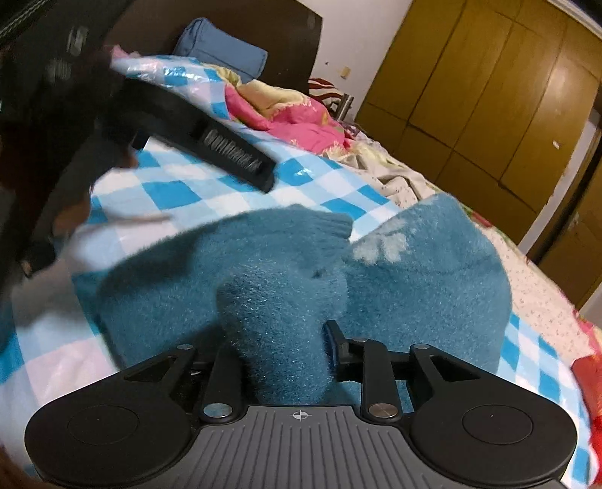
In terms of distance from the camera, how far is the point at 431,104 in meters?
1.792

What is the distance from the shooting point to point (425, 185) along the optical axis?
0.732 meters

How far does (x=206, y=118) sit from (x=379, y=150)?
1095mm

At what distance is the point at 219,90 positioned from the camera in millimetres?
616

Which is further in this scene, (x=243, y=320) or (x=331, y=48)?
(x=331, y=48)

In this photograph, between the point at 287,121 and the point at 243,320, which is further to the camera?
the point at 287,121

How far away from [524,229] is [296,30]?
6.517 ft

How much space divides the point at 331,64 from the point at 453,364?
191.8cm

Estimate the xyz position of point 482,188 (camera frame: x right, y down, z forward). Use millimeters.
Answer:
(1331, -427, 1735)

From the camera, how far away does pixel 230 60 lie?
808 millimetres

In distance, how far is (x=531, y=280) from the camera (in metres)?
0.686

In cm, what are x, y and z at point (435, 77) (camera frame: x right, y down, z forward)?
(101.8, -129.2, 170.3)

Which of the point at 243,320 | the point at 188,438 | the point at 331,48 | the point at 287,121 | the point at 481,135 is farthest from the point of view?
the point at 481,135

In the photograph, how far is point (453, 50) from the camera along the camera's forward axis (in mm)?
1541

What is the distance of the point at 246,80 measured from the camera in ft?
2.977

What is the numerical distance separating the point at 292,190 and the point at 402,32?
227.0 cm

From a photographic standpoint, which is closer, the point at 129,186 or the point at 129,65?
the point at 129,186

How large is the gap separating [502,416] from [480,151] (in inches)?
86.08

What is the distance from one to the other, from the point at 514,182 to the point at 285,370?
87.05 inches

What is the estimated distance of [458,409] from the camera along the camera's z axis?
0.050 m

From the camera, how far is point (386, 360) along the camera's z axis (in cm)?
7.9

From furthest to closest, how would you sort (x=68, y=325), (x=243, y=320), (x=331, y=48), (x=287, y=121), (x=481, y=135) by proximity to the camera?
(x=481, y=135)
(x=331, y=48)
(x=287, y=121)
(x=68, y=325)
(x=243, y=320)

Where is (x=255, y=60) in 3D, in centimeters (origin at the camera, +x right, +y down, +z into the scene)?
(-17.2, -70.7, 90.6)
